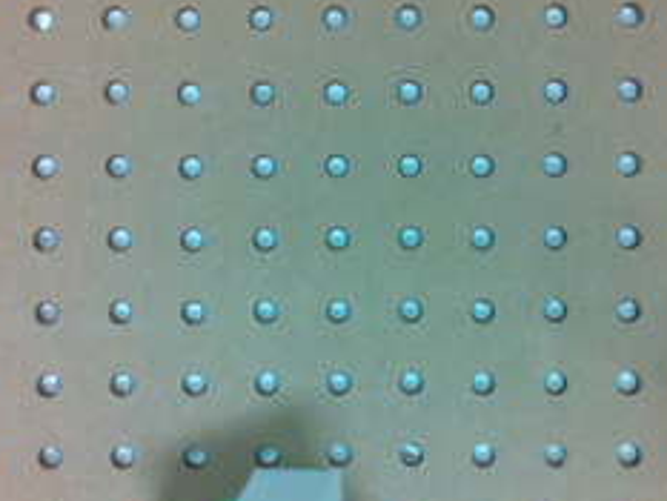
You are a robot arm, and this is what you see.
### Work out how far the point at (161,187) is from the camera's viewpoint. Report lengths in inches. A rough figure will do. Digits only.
12

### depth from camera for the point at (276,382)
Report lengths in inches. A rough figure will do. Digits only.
12

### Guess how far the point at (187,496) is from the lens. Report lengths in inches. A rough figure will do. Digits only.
12

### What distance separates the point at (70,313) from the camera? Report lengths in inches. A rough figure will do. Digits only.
12

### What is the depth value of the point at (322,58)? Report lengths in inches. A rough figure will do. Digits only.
12

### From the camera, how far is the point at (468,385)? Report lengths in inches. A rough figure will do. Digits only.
12

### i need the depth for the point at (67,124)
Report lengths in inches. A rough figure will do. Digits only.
12

